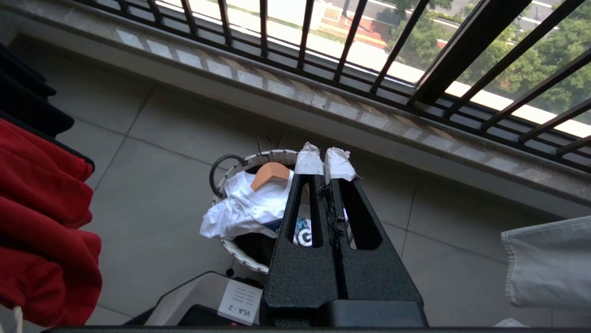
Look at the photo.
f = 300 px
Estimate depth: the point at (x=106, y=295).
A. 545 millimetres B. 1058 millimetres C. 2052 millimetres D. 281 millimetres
B

